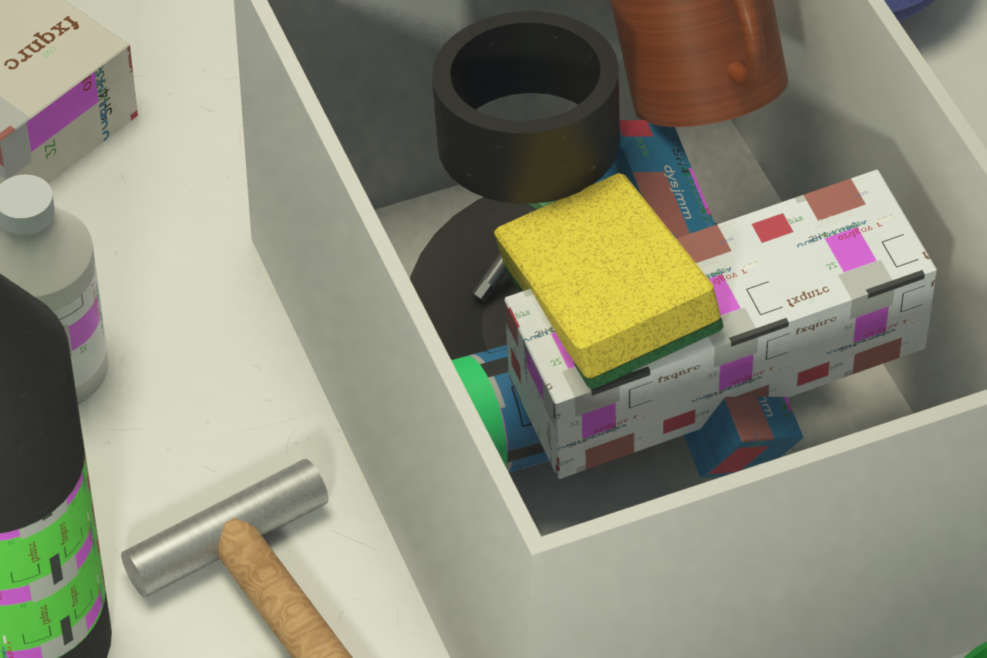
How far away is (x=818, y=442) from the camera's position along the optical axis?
1.669m

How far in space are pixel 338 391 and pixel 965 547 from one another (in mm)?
354

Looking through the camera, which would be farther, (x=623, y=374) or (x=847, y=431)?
(x=847, y=431)

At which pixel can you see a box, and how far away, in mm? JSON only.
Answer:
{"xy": [777, 337], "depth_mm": 1520}

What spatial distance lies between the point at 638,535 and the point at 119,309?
1.486 ft

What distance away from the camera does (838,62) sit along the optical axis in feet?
5.371

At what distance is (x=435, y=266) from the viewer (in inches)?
67.83

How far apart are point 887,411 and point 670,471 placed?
0.127m

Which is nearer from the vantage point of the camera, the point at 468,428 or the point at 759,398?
the point at 468,428

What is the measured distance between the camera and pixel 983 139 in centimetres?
181.5

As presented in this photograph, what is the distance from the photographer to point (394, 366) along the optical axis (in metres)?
1.506

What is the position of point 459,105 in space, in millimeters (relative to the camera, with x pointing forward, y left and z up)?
(1544, 17, 112)

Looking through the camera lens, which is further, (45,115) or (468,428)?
(45,115)

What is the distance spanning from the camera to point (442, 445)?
1457 millimetres

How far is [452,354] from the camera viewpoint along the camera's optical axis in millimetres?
1688

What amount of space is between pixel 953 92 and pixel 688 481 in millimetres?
337

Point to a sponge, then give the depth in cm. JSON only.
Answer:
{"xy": [610, 280], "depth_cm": 150.7}

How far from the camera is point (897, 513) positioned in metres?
1.455

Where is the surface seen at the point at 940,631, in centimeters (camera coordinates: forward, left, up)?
(156.1, -22.6, -15.3)
